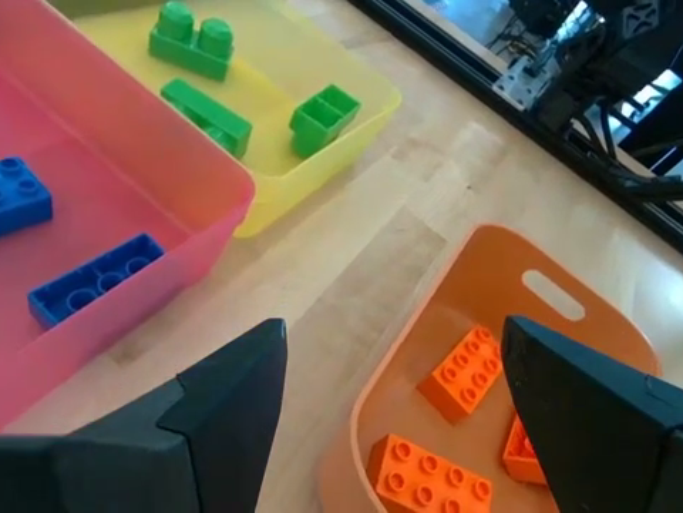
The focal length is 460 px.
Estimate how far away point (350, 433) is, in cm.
16.8
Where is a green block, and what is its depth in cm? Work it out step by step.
Pixel: (224, 126)
Endpoints: (169, 81), (247, 143)
Apparent size = √((247 - 169)² + (143 - 81)²) = 100 px
Real size ≈ 6.8 cm
Depth = focal length × real size / apparent size = 460 × 6.8 / 100 = 31.3 cm
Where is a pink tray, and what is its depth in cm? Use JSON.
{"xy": [9, 90], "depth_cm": 29.6}
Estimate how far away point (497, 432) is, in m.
0.292
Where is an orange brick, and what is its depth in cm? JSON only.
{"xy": [521, 463], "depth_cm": 26.2}
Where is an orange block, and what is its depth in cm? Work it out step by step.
Pixel: (457, 384)
Endpoints: (448, 356), (486, 392)
Apparent size = √((486 - 448)² + (392 - 356)²) = 52 px
Real size ≈ 3.2 cm
Depth = focal length × real size / apparent size = 460 × 3.2 / 52 = 28.3 cm
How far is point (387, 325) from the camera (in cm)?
31.3
